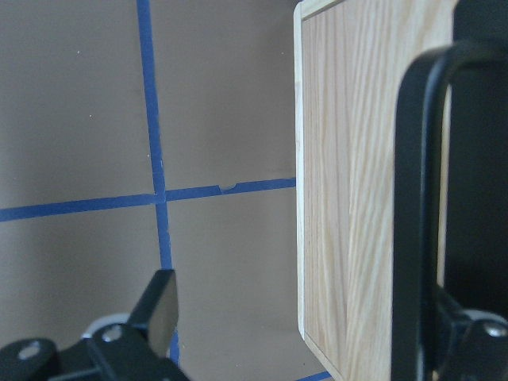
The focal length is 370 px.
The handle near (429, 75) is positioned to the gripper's right.
